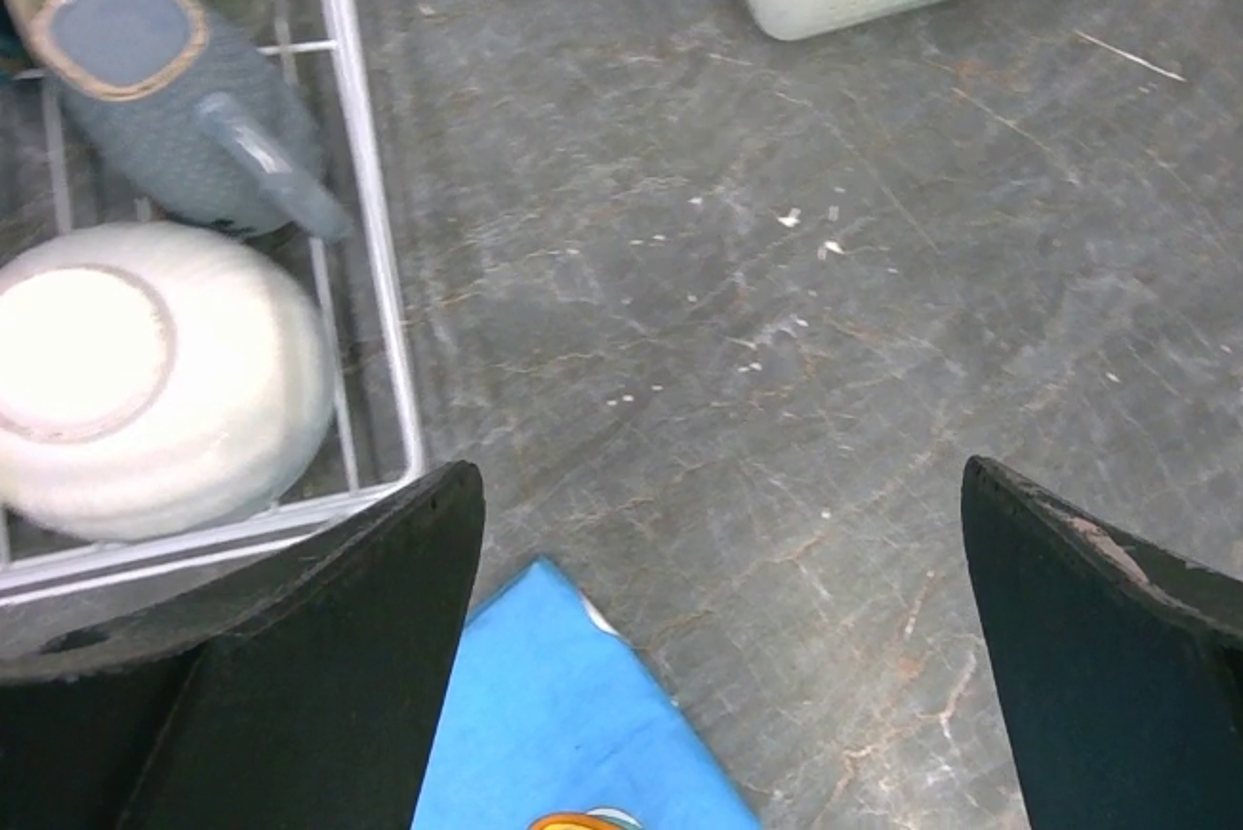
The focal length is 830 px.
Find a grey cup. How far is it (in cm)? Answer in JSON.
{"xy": [174, 94], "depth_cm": 24.9}
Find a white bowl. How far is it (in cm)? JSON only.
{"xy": [140, 373], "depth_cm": 24.9}
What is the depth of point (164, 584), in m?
0.318
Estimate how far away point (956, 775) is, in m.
0.363
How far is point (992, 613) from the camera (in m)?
0.131
